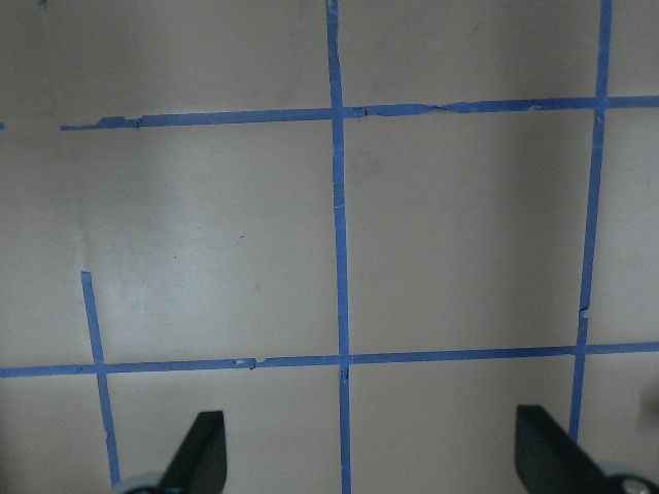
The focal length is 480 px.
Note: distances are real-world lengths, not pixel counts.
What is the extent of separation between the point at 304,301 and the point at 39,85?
30.9cm

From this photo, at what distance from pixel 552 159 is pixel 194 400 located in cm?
42.5

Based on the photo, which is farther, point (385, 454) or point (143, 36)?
point (385, 454)

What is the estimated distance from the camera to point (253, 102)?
1.404ft

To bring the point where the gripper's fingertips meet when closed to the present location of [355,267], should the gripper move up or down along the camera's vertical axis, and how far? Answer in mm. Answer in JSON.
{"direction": "up", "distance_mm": 38}

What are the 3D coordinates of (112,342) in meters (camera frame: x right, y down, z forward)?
(-0.222, 0.098, 0.475)

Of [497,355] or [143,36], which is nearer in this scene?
[143,36]

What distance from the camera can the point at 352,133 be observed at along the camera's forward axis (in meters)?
0.435

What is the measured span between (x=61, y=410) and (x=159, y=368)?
0.115 metres

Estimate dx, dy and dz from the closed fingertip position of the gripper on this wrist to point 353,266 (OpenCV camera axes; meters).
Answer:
(0.007, -0.039, 0.302)

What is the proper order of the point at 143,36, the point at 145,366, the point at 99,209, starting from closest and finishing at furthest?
the point at 143,36 → the point at 99,209 → the point at 145,366

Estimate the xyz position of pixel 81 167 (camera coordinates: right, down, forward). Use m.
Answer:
(-0.234, -0.071, 0.438)

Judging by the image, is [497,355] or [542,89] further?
[497,355]

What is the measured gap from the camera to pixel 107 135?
17.02 inches

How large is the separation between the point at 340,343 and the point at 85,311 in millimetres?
253

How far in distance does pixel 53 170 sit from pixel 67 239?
0.214 feet

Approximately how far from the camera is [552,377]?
1.607 feet

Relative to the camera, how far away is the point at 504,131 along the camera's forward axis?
1.431ft

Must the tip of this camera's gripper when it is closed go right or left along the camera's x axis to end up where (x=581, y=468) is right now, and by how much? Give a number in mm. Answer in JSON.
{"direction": "right", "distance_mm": 47}

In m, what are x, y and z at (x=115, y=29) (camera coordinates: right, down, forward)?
(-0.191, -0.187, 0.413)

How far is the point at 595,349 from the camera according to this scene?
48.4 centimetres

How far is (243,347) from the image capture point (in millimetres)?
478

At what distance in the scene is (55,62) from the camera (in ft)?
1.372

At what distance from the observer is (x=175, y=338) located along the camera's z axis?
475mm

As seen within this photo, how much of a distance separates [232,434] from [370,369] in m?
0.161

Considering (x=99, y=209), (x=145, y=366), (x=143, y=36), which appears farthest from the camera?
(x=145, y=366)

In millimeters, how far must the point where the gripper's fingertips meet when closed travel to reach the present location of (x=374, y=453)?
384
